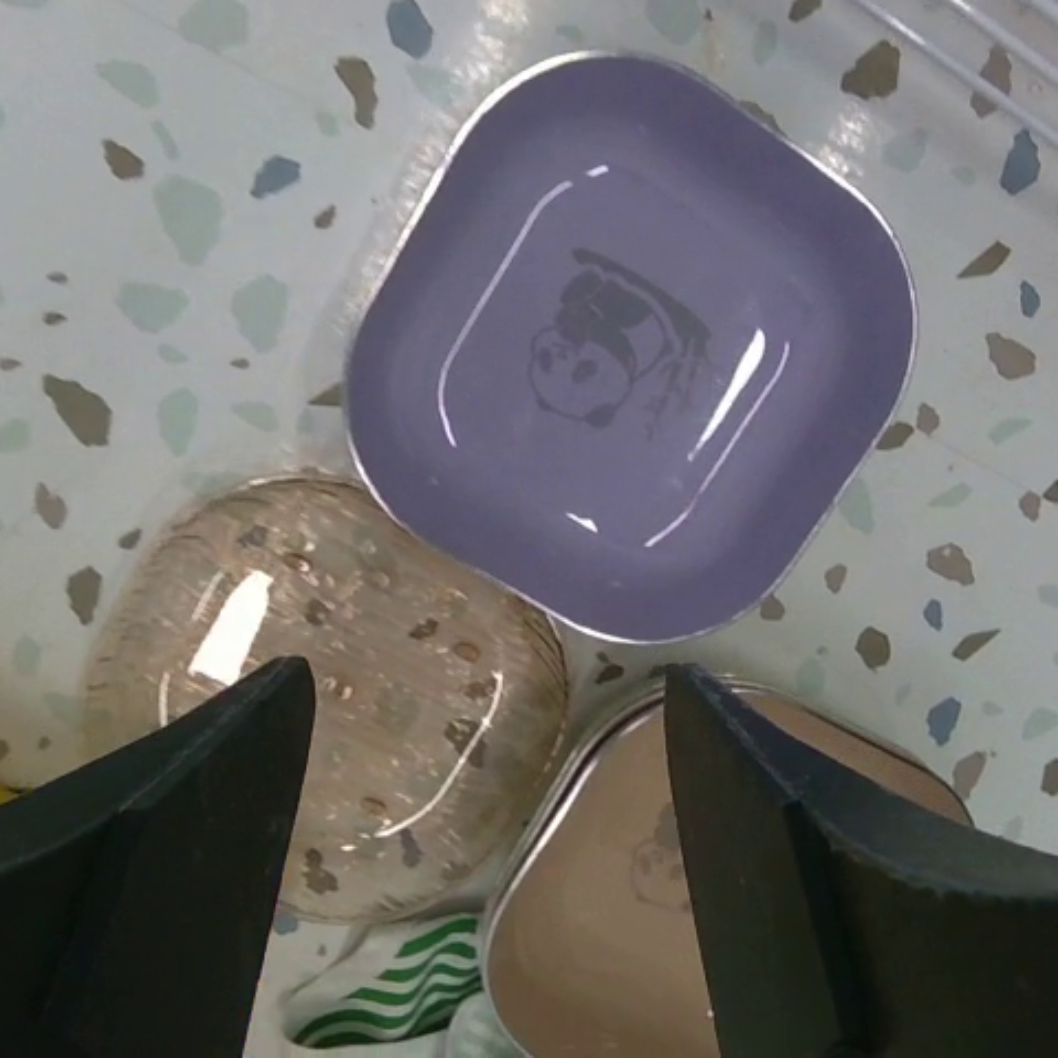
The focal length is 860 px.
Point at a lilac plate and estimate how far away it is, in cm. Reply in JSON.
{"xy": [631, 362], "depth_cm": 27.1}
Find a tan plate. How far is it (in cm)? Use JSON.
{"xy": [591, 937], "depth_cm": 30.3}
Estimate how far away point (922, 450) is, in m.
0.289
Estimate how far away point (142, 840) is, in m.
0.081
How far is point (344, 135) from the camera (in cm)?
24.9
